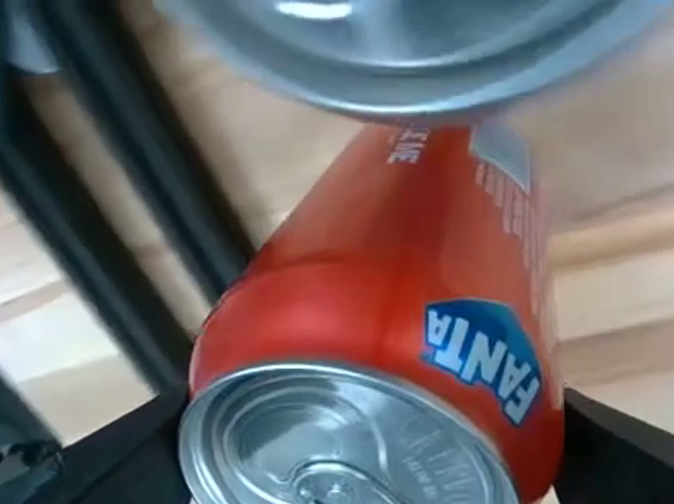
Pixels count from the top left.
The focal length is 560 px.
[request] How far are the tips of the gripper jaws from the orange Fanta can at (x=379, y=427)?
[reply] ~3 centimeters
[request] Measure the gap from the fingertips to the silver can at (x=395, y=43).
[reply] ~7 centimeters
